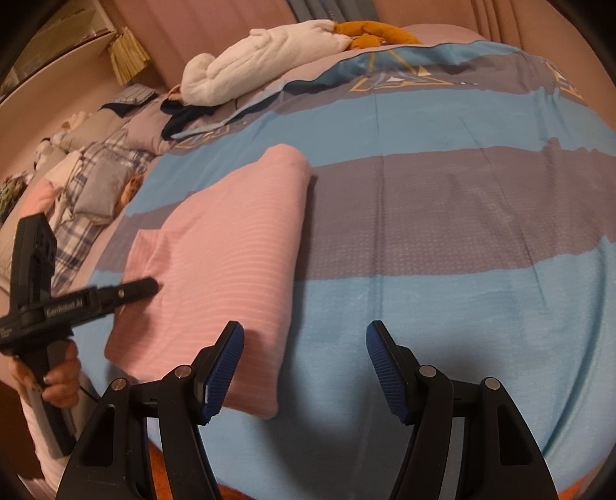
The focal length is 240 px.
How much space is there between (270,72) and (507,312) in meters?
0.715

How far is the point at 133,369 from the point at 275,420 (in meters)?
0.124

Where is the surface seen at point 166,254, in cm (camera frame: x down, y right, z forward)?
(-1.0, -13.8, 20.3)

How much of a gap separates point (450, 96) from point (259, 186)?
38.3 cm

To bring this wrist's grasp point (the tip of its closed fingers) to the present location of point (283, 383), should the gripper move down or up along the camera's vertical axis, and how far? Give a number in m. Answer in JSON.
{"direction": "down", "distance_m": 0.040}

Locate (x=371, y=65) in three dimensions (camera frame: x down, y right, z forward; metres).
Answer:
(-0.479, 0.153, 0.406)

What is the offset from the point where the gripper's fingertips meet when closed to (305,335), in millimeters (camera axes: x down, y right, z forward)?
(11, -2, 24)

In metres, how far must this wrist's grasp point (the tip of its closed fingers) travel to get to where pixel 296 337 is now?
0.030

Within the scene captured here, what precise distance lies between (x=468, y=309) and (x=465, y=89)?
45.3cm

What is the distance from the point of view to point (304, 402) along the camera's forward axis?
0.419 feet

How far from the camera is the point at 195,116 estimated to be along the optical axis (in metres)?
0.623

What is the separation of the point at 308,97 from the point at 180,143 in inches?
17.74

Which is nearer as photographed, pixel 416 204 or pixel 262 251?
pixel 262 251

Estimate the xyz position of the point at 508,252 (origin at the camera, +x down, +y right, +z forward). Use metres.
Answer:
(-0.009, 0.145, 0.127)

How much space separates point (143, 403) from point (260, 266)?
0.353 ft

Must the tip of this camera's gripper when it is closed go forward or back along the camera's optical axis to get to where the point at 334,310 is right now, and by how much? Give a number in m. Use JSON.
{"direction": "forward", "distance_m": 0.028}

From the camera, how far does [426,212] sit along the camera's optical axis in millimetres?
175

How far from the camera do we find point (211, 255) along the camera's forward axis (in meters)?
0.172

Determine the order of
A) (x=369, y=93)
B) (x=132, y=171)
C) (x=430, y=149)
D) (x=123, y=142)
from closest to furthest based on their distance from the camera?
1. (x=430, y=149)
2. (x=369, y=93)
3. (x=132, y=171)
4. (x=123, y=142)

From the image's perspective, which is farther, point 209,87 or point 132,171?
point 132,171

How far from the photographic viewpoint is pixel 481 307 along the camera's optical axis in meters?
0.119

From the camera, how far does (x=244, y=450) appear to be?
0.118m

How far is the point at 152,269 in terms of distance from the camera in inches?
7.57

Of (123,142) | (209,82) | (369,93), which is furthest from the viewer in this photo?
(123,142)

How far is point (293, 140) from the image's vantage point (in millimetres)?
339

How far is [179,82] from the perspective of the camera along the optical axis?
1079 millimetres
